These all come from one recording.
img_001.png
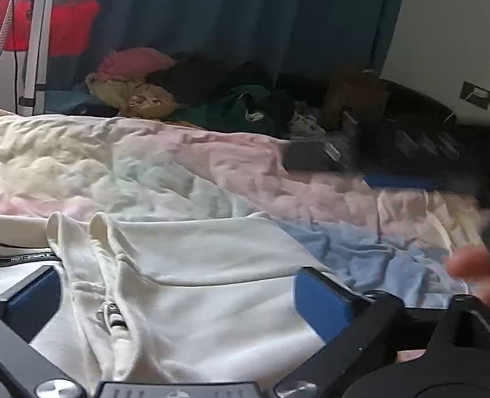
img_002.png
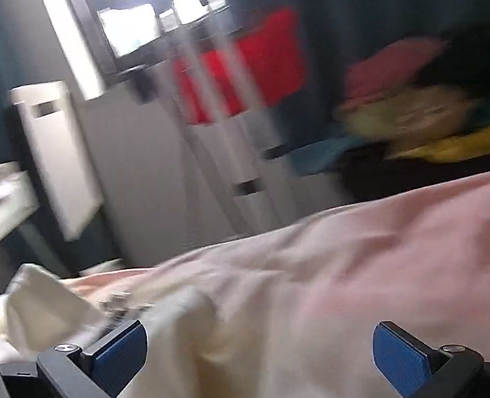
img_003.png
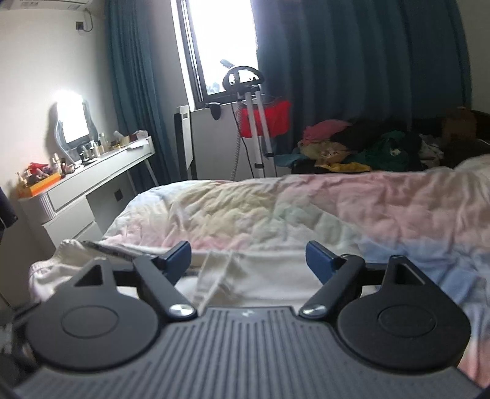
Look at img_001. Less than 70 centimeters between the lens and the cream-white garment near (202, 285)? Yes.
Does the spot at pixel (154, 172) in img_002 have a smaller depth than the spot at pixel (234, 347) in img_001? No.
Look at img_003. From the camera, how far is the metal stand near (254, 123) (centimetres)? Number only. 118.2
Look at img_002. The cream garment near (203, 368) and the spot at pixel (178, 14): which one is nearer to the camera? cream garment near (203, 368)
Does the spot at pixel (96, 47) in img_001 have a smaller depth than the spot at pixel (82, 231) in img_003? No.
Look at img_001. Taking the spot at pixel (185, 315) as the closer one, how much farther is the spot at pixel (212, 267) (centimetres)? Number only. 6.9
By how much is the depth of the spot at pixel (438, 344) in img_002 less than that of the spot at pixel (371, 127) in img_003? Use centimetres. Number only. 99.8
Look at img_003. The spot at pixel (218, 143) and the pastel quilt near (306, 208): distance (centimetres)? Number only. 150.5
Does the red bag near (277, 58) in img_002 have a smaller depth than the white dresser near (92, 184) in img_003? Yes.
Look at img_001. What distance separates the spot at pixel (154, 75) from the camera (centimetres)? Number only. 150.5
